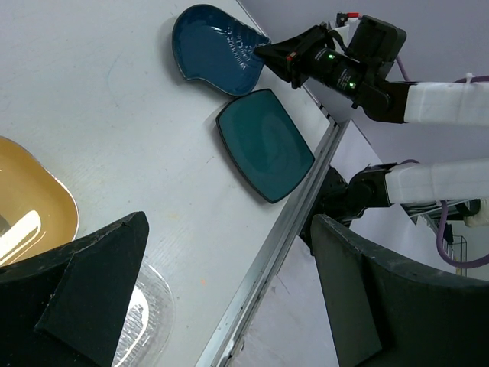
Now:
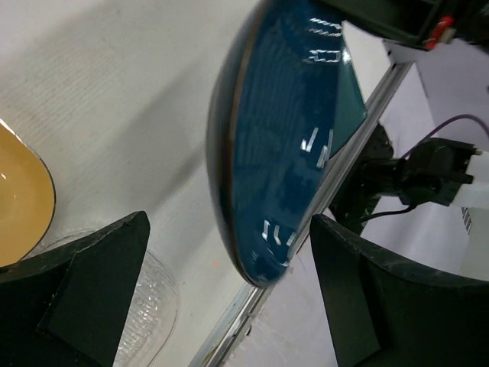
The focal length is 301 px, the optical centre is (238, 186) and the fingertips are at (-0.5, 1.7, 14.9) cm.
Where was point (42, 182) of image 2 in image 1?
[69, 210]
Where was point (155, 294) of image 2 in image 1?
[154, 306]
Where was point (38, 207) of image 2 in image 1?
[67, 226]
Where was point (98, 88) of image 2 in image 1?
[105, 152]
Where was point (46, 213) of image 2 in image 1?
[72, 229]
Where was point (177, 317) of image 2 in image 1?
[174, 328]
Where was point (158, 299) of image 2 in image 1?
[157, 310]
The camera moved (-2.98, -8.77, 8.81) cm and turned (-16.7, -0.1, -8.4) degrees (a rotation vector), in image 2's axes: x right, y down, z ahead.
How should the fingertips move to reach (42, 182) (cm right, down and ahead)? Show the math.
Match in image 1: (69, 210)
Lens distortion: small
Corrected for the turn = (69, 210) rotated by (16.7, 0.1, 8.4) degrees = (69, 95)
Shift in y = 95 − 182 = -87 px
Pixels from centre = 95 − 186 = -91 px
Depth = (focal length × move down − pixels from centre × move ahead) / shift = (301 × (-8.77) − (-91) × 8.81) / (-87) = (-2639.77 − (-801.71)) / (-87) = -1838.06 / (-87) = 21.1 cm
Right of the camera ≈ -13.9 cm
Down from the camera ≈ -0.3 cm
Offset = (right, down, depth) − fingertips = (-13.9, -0.3, 21.1) − (-0.5, 1.7, 14.9) = (-13.4, -2.0, 6.2) cm
If I closed now, would that point be between the fingertips? no
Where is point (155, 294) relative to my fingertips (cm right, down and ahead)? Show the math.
Match in image 1: (154, 306)
Lens distortion: small
Corrected for the turn = (154, 306) rotated by (16.7, 0.1, 8.4) degrees = (150, 200)
Shift in y = 200 − 294 = -94 px
Pixels from centre = 200 − 186 = 14 px
Depth = (focal length × move down − pixels from centre × move ahead) / shift = (301 × (-8.77) − 14 × 8.81) / (-94) = (-2639.77 − 123.34) / (-94) = -2763.11 / (-94) = 29.4 cm
Right of the camera = (x − centre x) × depth / focal length = (155 − 238) × 29.4 / 301 = -8.1 cm
Down from the camera = (y − centre y) × depth / focal length = (294 − 186) × 29.4 / 301 = 10.5 cm
Offset = (right, down, depth) − fingertips = (-8.1, 10.5, 29.4) − (-0.5, 1.7, 14.9) = (-7.6, 8.8, 14.5) cm
If I closed now, would that point be between the fingertips? no
